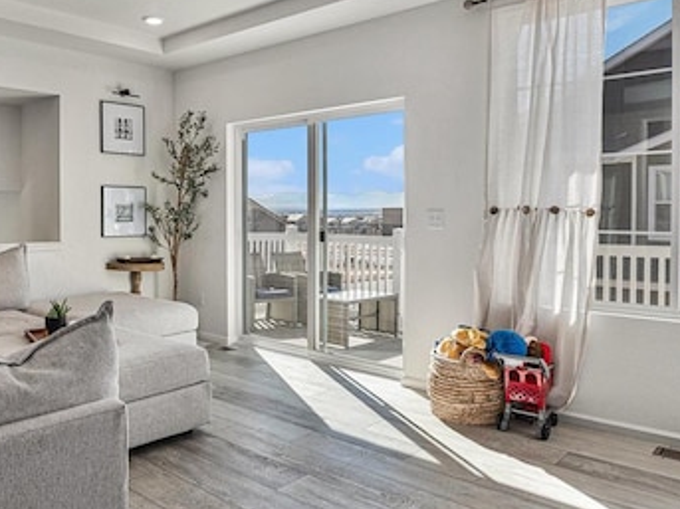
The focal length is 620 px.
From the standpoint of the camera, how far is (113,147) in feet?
16.6

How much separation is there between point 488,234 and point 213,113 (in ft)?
8.95

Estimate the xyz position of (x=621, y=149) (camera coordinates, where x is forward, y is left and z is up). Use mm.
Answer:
(3676, -1506, 592)

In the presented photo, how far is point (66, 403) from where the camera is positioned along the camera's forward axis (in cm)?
154

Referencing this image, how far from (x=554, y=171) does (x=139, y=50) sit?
129 inches

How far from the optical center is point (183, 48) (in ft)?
15.9

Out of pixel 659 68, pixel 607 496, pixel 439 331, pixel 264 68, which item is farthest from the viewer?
pixel 264 68

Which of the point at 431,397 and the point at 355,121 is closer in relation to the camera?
the point at 431,397

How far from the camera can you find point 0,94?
4488 mm

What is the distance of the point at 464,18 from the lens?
397cm

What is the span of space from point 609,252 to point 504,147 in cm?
80

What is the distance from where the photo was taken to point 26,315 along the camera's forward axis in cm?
382

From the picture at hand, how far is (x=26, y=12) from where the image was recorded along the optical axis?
3.94m

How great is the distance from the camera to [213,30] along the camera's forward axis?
4.64 m

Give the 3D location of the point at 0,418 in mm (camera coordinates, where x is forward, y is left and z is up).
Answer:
(1406, 818, -401)

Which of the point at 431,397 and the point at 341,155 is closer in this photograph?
the point at 431,397

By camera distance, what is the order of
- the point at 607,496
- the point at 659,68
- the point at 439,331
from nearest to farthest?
the point at 607,496 < the point at 659,68 < the point at 439,331

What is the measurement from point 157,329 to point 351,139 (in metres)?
2.05

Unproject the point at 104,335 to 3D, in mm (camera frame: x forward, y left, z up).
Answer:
(1623, 646, -224)

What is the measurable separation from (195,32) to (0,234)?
8.33 feet

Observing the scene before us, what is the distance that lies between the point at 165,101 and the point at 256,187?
1262 mm

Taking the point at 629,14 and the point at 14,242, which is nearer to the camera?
the point at 629,14

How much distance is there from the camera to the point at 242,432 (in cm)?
338
